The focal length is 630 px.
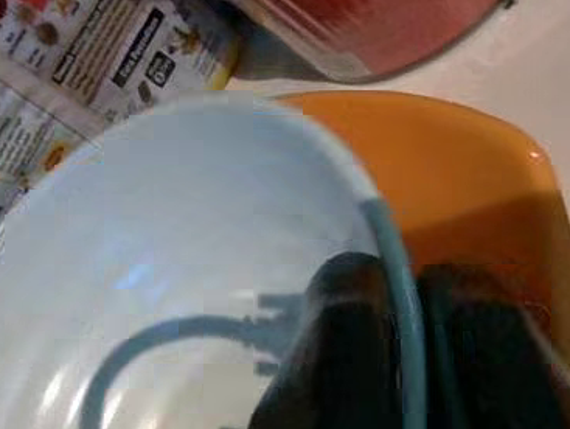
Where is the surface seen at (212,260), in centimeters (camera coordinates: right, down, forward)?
(-1.8, 1.2, 16.2)

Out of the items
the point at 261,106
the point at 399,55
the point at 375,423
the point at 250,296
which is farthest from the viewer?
the point at 399,55

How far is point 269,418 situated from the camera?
6.7 centimetres

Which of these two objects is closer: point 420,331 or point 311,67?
point 420,331

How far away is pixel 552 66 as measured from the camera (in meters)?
0.181

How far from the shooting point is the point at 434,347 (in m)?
0.075

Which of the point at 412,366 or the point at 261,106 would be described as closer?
the point at 412,366

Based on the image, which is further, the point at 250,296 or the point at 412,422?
the point at 250,296

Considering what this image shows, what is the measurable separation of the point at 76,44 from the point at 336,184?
160 mm

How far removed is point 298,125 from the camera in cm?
12.0

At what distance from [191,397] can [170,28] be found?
0.153 meters

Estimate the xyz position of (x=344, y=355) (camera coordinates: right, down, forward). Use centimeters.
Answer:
(0.7, 1.6, 7.0)

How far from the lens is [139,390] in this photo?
0.172 metres

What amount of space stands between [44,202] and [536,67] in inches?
5.69

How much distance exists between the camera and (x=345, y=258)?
9.3cm

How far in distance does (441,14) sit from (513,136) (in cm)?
6.9

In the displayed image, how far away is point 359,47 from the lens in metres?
0.212

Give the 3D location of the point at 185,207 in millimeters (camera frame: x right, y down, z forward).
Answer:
(-24, -2, 159)

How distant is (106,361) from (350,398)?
4.89 inches

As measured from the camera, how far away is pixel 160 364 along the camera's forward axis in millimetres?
171

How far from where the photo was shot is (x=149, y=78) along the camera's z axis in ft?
0.847

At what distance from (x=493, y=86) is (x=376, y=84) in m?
0.046

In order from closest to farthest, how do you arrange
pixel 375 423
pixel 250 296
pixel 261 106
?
pixel 375 423, pixel 261 106, pixel 250 296
